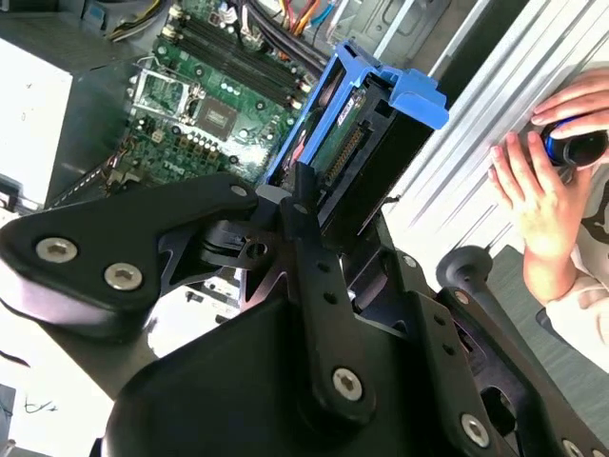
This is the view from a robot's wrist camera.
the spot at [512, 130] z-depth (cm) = 45.6
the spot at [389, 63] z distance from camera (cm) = 41.7
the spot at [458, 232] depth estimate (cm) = 52.8
